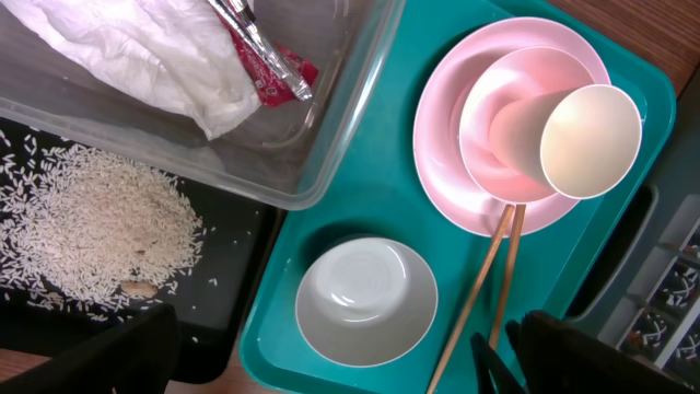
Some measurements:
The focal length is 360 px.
Give me the range from the camera to pixel column 154, row 204. 0.295 m from the camera.
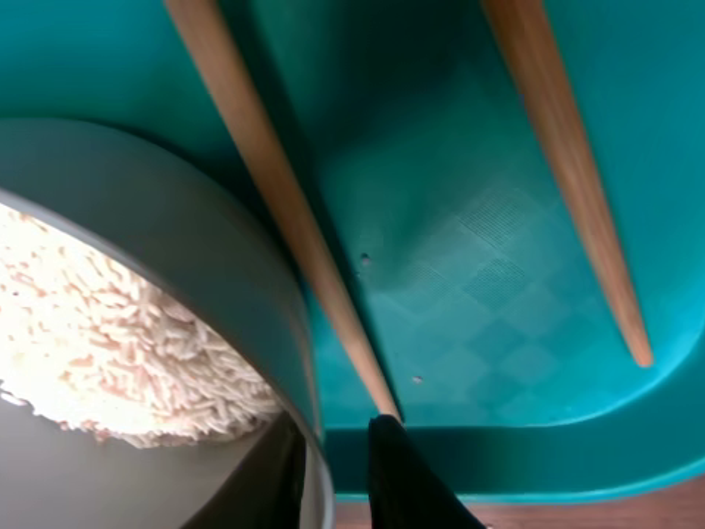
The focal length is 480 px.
Give me the range from the camera to the whitish bowl @ column 235, row 221. 0.092 m from the camera.
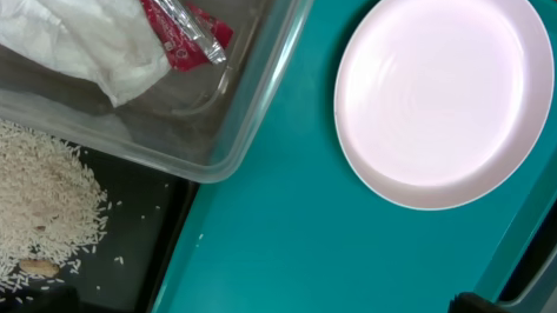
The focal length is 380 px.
Give me the range from the camera to the white napkin @ column 32, row 12. 0.233 m from the camera.
